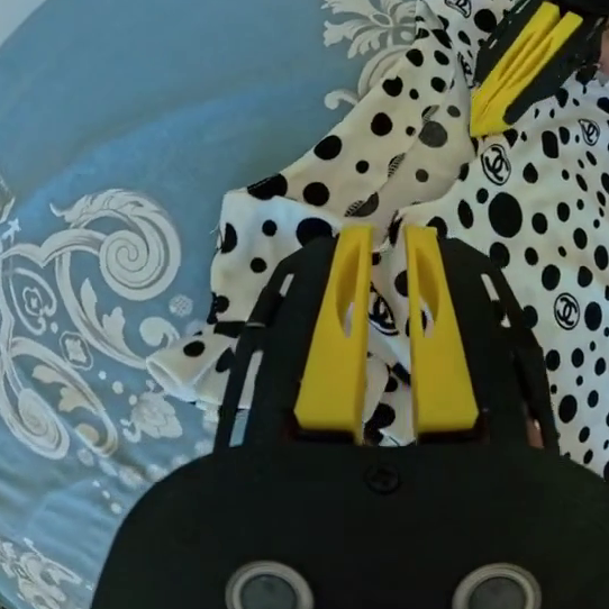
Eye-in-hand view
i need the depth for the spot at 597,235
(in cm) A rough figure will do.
Approximately 27 centimeters.
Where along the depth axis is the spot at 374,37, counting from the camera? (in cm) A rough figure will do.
Approximately 26 centimeters.
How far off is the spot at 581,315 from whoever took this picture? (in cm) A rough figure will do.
Approximately 27 centimeters.
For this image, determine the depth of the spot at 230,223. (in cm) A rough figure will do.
Approximately 23 centimeters.
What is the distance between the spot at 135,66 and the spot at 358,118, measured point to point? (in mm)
Approximately 244 millimeters.
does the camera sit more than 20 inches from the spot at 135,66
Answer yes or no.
No.
